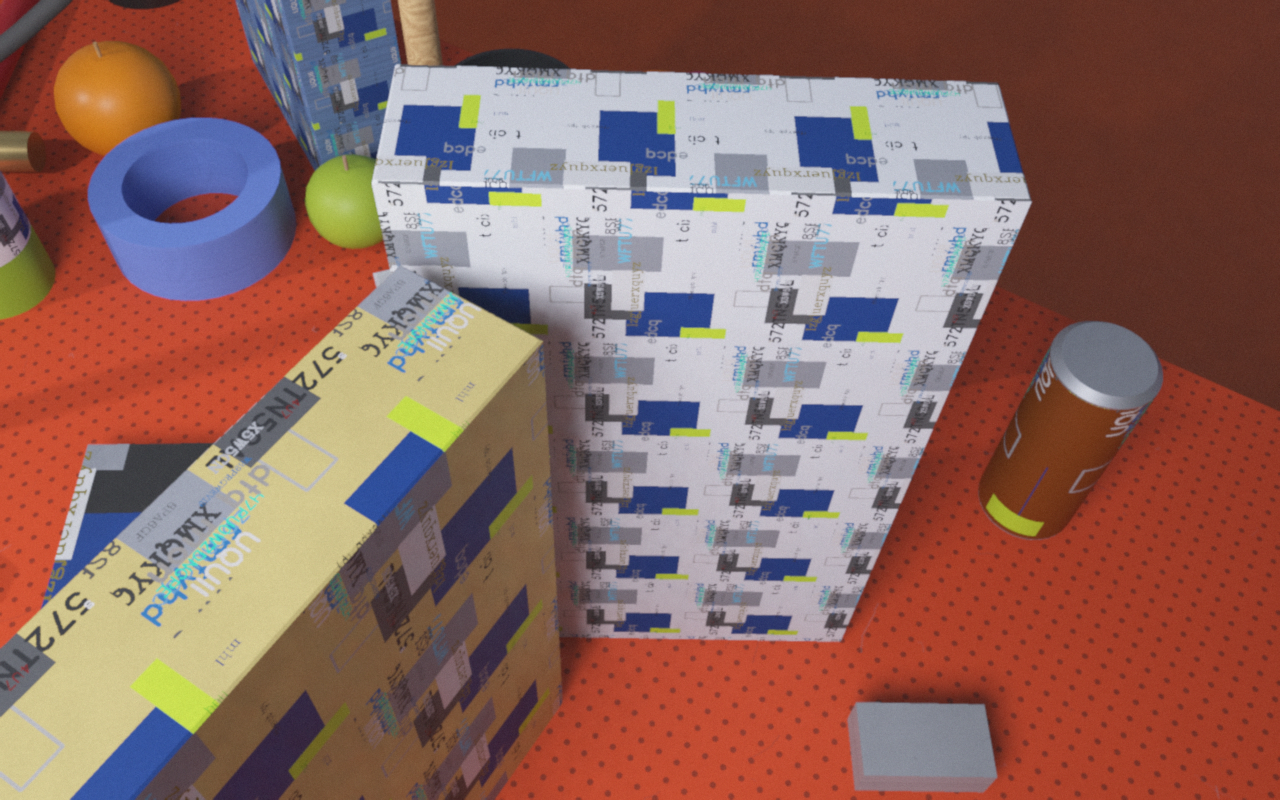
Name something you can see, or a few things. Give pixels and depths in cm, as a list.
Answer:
- box [713,312]: 37.8 cm

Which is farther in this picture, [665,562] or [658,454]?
[665,562]

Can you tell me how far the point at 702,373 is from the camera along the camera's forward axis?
40.6 centimetres

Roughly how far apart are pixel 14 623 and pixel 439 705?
307 millimetres

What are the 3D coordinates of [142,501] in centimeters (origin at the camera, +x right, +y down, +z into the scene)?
(-26.6, 5.4, 60.9)

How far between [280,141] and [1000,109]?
581 millimetres

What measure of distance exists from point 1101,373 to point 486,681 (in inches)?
12.44

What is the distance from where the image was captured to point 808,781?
21.74 inches

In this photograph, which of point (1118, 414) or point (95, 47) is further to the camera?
point (95, 47)

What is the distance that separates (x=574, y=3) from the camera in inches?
91.02

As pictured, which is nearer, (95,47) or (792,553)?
(792,553)

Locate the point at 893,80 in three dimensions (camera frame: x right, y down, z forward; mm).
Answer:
(81, -103, 366)

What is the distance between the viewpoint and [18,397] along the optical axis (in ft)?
2.187

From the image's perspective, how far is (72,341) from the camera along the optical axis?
0.692 meters

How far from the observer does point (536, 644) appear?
47.9cm

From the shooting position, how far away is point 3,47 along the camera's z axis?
1.572ft

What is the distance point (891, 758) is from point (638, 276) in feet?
0.971

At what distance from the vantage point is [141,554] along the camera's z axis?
0.947ft
